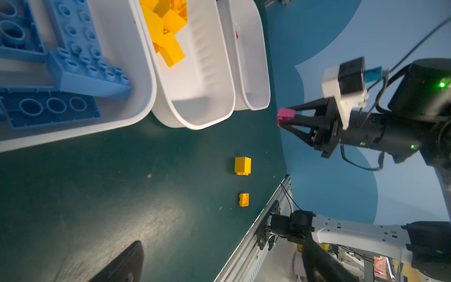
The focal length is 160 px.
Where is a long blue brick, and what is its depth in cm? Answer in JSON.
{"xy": [80, 75], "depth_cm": 14.6}
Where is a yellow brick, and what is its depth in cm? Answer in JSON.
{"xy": [242, 161], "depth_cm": 40.7}
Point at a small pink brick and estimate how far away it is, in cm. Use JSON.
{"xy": [285, 114], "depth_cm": 30.8}
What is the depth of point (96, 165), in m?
0.188
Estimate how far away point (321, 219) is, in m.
0.468
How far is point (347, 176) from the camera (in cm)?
64.3
